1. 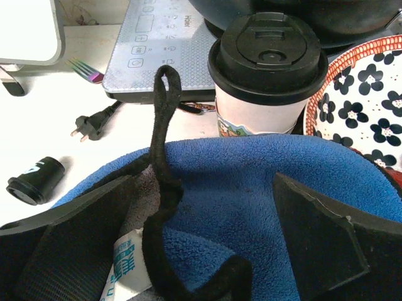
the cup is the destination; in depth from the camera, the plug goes closer
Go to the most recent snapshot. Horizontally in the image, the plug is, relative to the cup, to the left.
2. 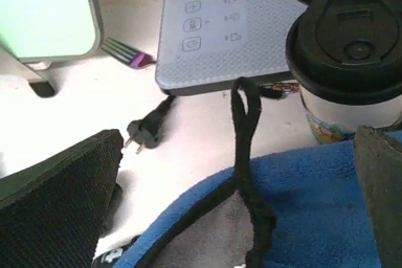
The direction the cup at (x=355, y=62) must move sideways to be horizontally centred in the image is left.
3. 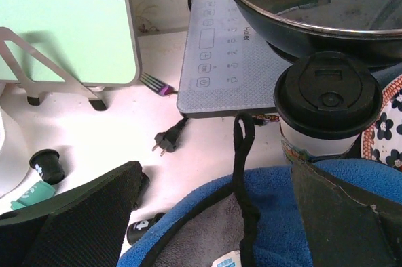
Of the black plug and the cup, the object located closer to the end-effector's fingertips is the cup.
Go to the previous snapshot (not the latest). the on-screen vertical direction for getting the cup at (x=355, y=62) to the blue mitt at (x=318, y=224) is down
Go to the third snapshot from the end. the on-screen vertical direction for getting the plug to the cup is up
